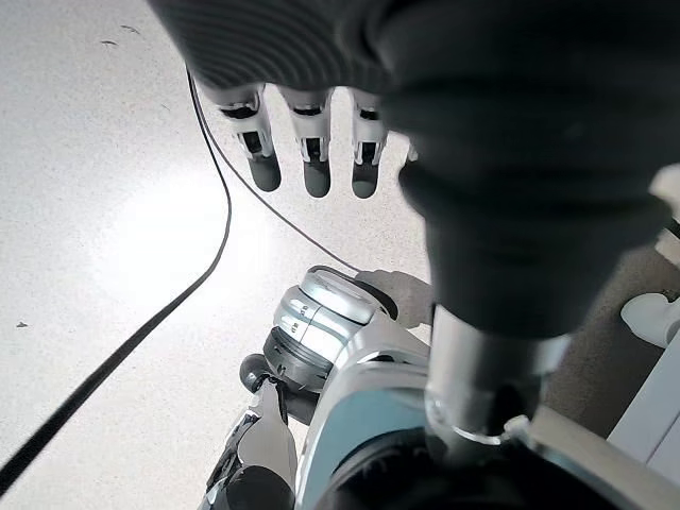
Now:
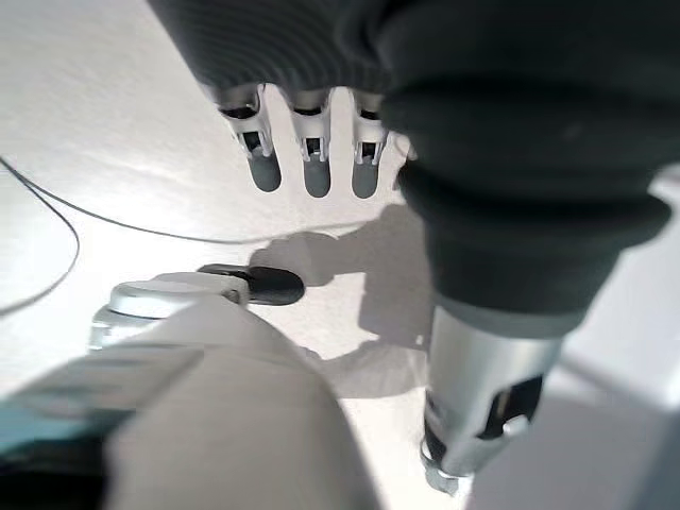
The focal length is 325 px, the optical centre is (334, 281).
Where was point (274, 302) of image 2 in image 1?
hidden
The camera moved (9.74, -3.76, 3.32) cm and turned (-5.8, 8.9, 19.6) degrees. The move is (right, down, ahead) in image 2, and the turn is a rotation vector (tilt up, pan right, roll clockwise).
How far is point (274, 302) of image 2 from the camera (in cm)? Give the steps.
Match in image 1: hidden, so can't triangulate
Depth ≈ 62.6 cm
